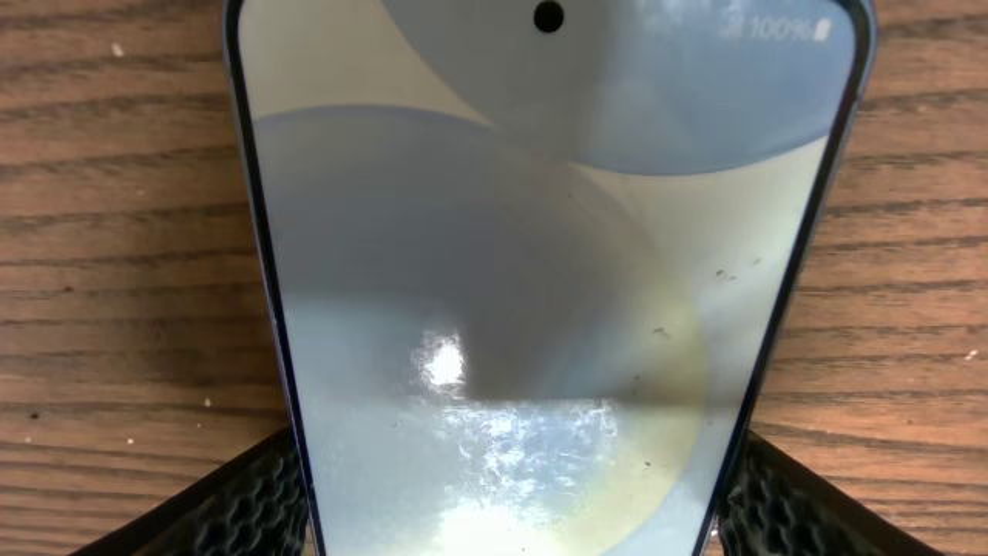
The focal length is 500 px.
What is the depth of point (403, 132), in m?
0.063
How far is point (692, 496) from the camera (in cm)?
8.9
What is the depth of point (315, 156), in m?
0.065
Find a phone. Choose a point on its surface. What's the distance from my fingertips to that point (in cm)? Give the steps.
Where the fingertips would meet: at (490, 457), depth ~ 9.5 cm
Phone: at (541, 167), depth ~ 6.4 cm
Ahead = object depth - fingertip depth = 6.4 - 9.5 = -3.1 cm
Right of the fingertips ~ 0.7 cm
Down from the fingertips ~ -4.8 cm
Distance = sqrt(ahead**2 + right**2 + down**2) = sqrt((-3.1)**2 + 0.7**2 + (-4.8)**2) = 5.8 cm
